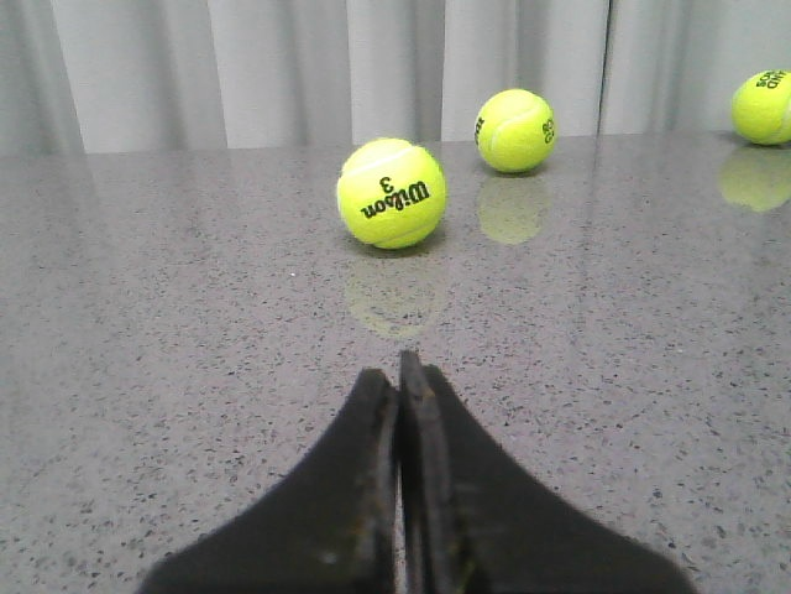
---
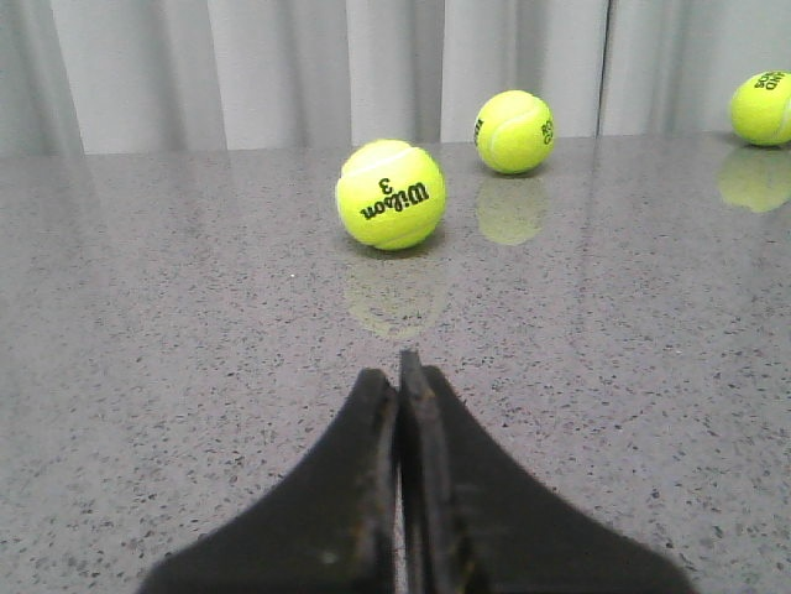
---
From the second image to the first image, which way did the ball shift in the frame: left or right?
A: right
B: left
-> A
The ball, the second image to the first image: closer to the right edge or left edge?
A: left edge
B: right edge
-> B
